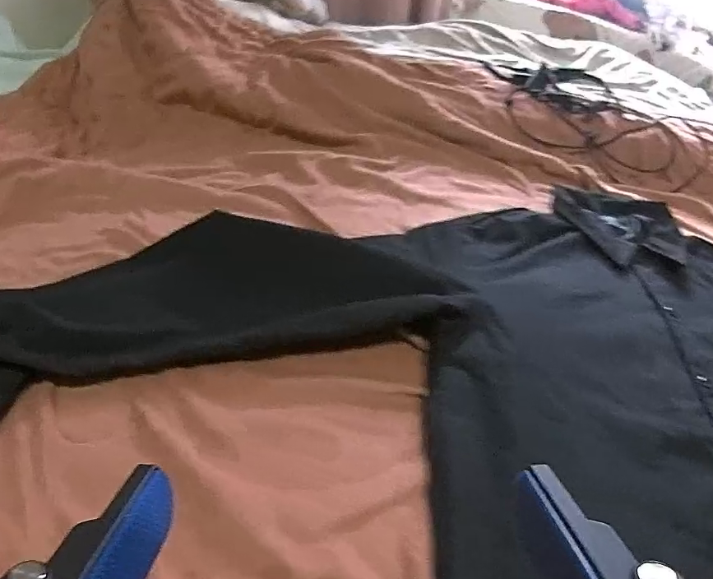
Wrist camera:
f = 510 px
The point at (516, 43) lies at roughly 112.2 cm from the camera.
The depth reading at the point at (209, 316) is 35.2 cm.
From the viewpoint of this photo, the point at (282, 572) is 21.8 cm away.
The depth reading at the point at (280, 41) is 77.6 cm.
